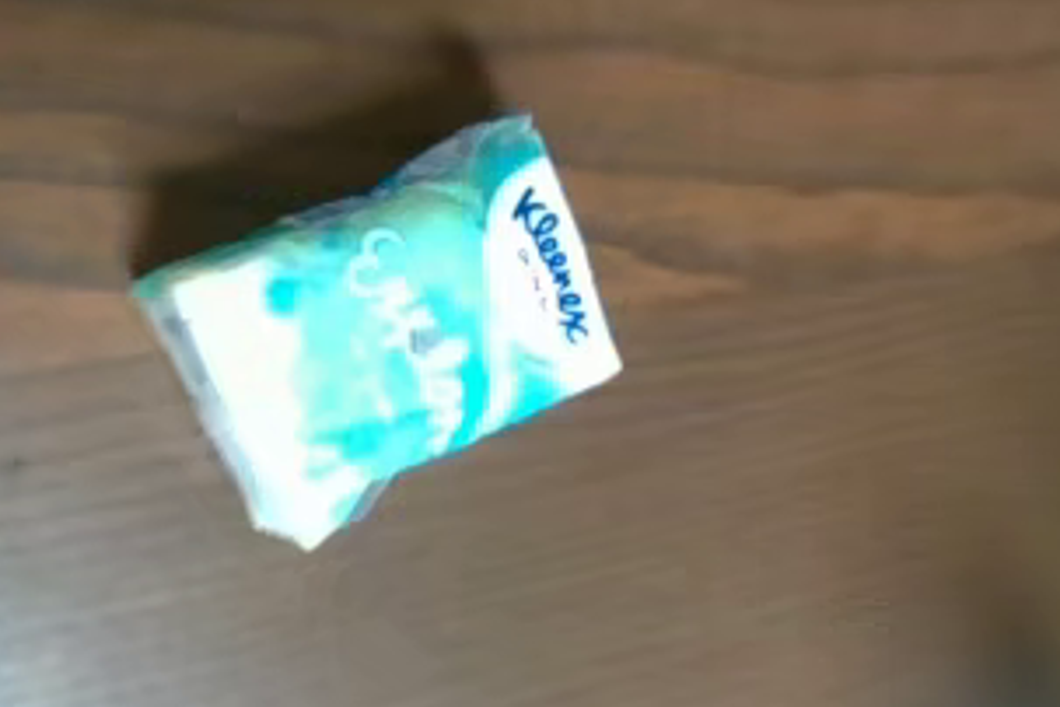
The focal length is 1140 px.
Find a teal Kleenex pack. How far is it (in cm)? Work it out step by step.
Location: (386, 327)
Edges: (332, 203), (456, 451)
Size in the image = sqrt((456 - 332)^2 + (451 - 203)^2) = 277 px
Real size ≈ 4.6 cm
Depth = focal length * real size / size in the image = 1140 * 4.6 / 277 = 18.9 cm
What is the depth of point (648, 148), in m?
0.24
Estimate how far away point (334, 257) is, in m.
0.18
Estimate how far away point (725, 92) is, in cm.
24.8
